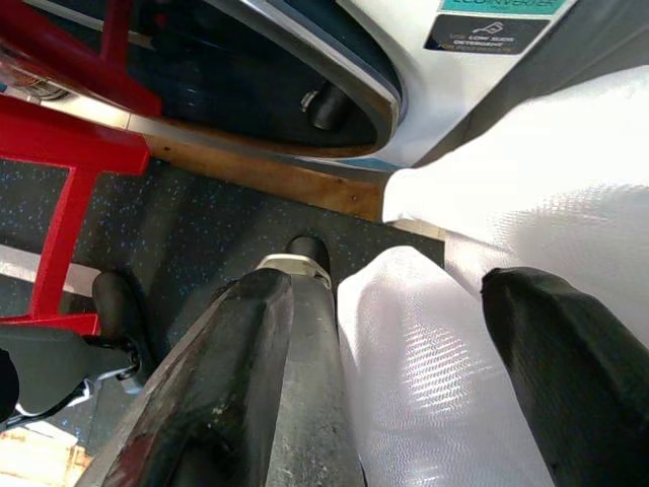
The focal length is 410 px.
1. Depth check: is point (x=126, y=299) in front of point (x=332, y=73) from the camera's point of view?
no
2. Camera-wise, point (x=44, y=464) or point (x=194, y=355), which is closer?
point (x=194, y=355)
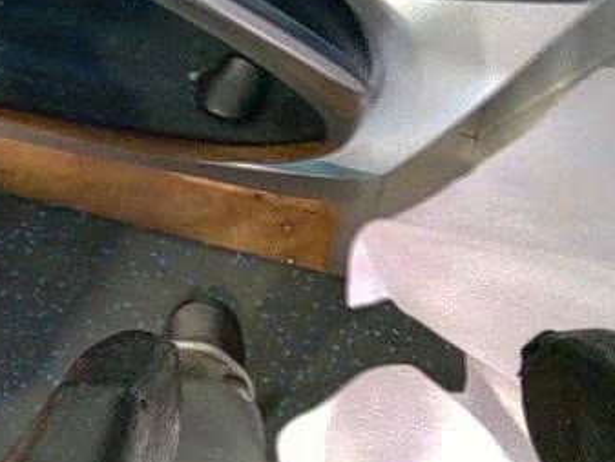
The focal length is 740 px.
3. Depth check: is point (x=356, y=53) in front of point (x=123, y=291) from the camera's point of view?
yes
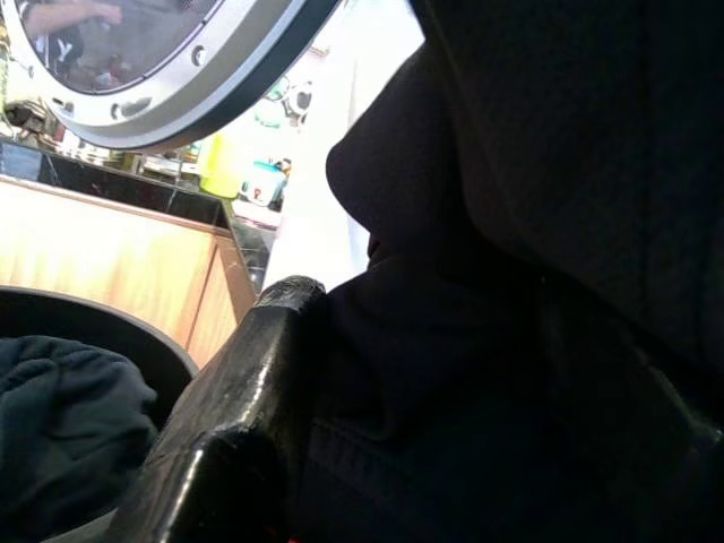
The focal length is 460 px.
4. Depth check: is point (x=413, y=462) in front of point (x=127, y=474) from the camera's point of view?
yes
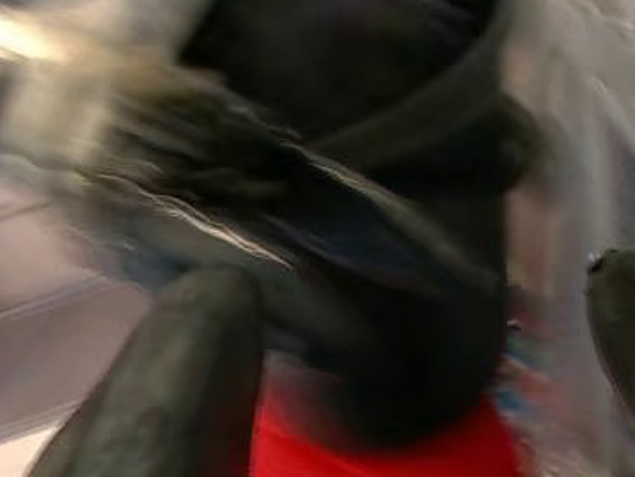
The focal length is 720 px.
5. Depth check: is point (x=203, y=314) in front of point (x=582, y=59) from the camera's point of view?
yes
